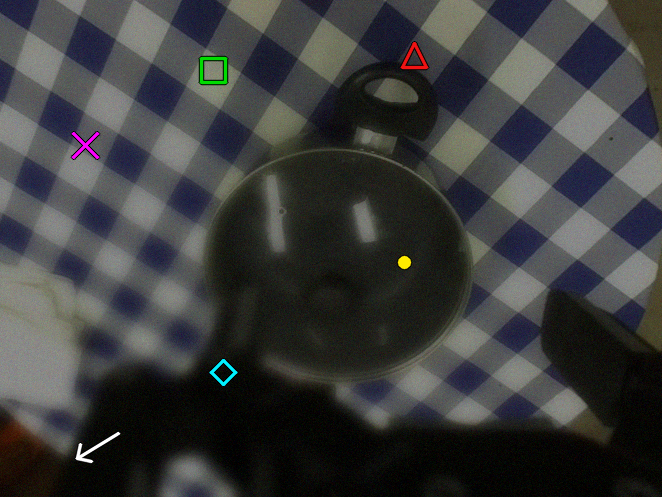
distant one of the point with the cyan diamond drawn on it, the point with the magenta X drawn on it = point with the magenta X drawn on it
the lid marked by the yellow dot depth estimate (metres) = 0.477
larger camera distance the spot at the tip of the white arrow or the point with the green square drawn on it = point with the green square drawn on it
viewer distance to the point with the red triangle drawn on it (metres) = 0.481
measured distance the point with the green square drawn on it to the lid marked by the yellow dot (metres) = 0.266
